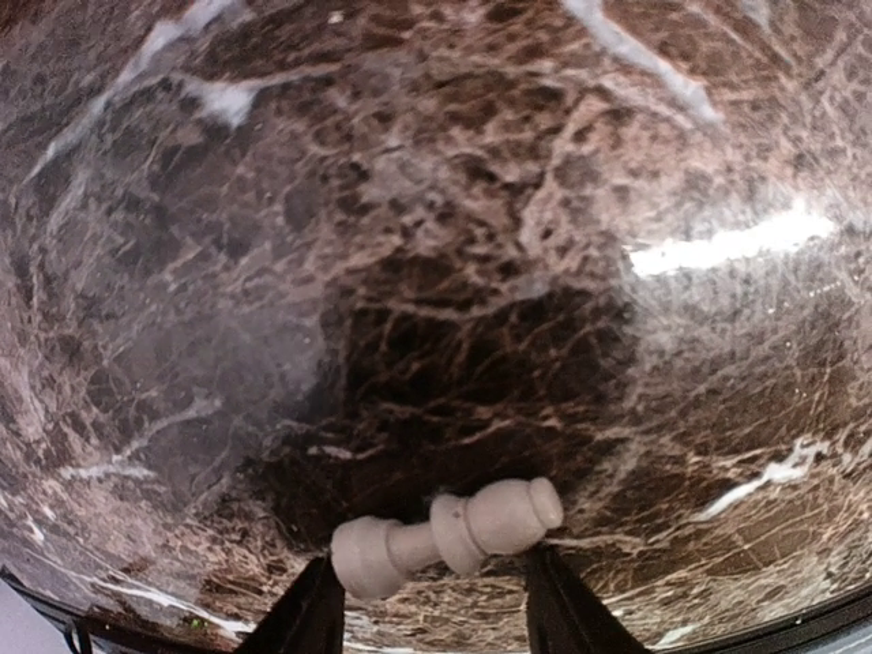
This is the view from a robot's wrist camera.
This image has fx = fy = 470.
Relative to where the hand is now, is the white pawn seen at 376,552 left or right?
left
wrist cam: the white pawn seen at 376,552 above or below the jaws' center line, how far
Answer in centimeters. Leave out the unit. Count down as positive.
-1.7
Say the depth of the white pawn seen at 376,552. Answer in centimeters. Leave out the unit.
8.0
